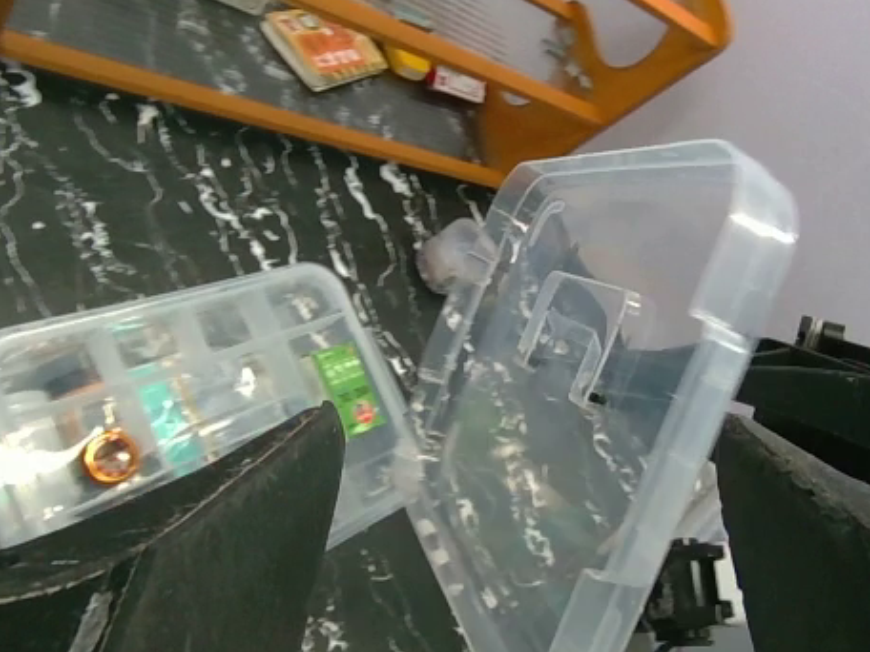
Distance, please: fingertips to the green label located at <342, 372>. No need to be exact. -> Roughly 0.33 m.
